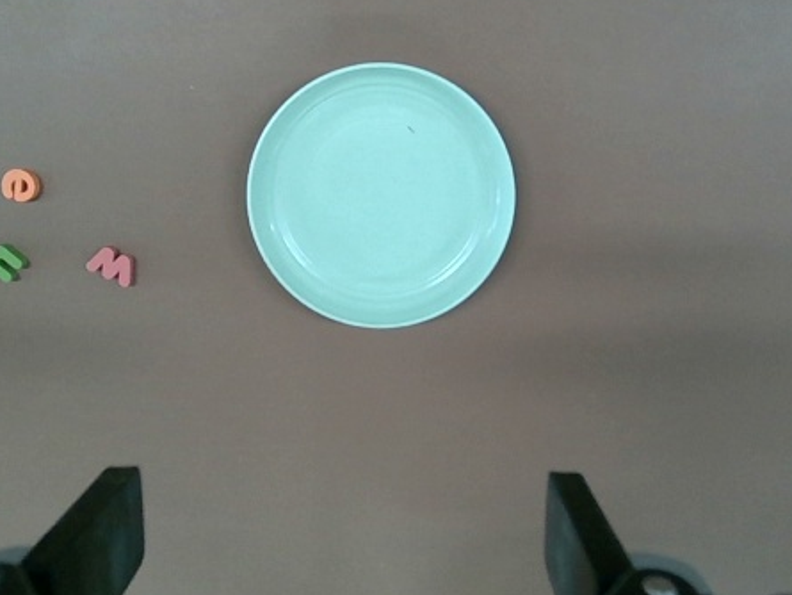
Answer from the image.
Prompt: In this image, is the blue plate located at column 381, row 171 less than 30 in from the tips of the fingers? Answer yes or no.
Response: yes

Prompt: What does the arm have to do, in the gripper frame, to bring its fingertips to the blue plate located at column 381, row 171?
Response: right 0.1 in; up 2.6 in; forward 14.6 in

